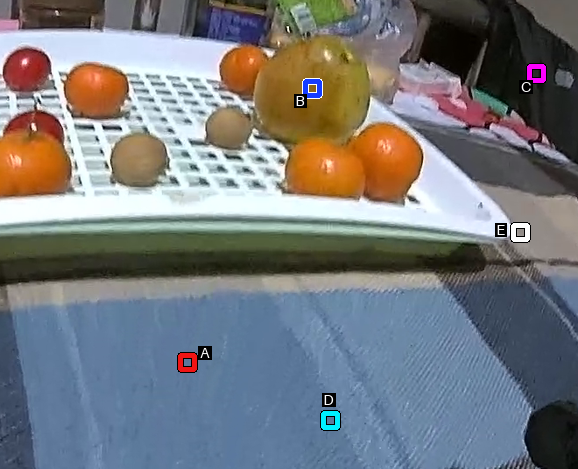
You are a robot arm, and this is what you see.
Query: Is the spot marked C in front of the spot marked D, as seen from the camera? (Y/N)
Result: N.
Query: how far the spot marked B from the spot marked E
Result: Around 19.8 centimeters.
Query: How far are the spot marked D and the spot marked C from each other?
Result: Around 81.5 centimeters.
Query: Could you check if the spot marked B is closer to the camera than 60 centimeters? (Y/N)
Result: Y.
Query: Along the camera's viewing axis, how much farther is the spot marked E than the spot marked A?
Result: Around 21.1 centimeters.
